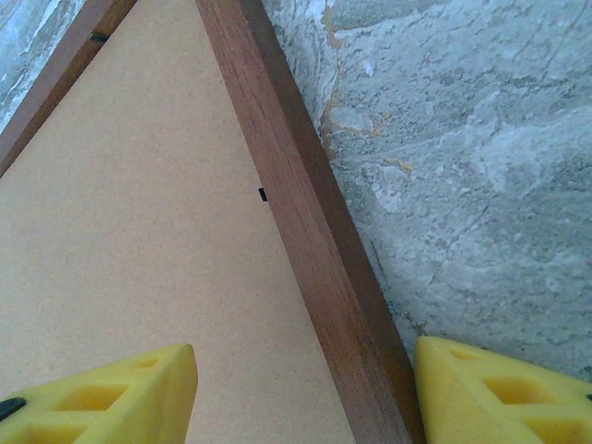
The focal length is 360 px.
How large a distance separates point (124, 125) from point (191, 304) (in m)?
0.086

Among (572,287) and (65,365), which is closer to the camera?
(572,287)

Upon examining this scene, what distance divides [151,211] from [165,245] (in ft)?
0.055

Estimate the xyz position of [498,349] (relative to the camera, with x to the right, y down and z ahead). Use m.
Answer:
(0.047, 0.030, 0.084)

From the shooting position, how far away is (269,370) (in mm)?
122

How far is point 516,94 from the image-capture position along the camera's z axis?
0.265 ft

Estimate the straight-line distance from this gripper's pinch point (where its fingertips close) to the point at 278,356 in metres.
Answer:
0.029

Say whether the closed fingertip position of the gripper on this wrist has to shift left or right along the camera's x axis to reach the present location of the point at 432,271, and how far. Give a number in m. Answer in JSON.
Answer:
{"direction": "right", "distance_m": 0.033}

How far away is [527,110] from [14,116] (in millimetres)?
259

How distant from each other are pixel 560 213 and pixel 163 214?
13.3 centimetres

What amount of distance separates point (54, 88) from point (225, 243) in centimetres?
13.6

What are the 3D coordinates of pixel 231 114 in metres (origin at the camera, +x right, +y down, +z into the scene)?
(-0.023, -0.038, 0.127)

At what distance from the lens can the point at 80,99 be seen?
179mm

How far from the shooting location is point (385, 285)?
0.324ft

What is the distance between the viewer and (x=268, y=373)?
0.400ft

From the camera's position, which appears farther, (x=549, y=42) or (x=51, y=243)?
(x=51, y=243)

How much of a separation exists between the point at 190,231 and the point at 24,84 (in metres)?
0.185

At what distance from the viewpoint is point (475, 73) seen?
0.085 metres

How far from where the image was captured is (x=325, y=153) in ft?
0.343

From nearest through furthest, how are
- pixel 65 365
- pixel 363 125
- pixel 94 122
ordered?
pixel 363 125 < pixel 94 122 < pixel 65 365

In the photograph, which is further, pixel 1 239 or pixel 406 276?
pixel 1 239

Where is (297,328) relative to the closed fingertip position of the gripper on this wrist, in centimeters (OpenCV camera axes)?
(-0.1, -0.2, 2.2)

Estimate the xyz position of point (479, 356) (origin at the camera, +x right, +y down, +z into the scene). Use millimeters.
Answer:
(40, 29, 78)

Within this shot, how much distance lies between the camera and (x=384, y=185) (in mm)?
98

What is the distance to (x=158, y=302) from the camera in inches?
5.97

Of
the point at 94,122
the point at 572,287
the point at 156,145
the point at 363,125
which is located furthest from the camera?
the point at 94,122

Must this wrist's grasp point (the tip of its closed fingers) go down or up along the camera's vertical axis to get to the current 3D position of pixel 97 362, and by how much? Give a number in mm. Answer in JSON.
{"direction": "down", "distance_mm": 35}
